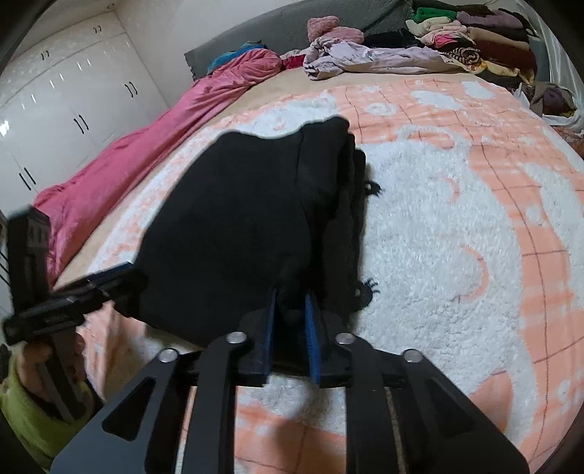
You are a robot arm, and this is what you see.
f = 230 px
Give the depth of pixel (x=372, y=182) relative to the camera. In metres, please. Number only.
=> 0.204
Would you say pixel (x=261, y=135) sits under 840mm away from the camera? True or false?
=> true
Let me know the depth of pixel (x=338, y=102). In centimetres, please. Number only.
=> 39.0
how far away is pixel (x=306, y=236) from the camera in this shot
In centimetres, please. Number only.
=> 13.1
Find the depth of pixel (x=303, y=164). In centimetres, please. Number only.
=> 16.9
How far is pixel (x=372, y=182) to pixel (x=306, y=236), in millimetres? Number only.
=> 115
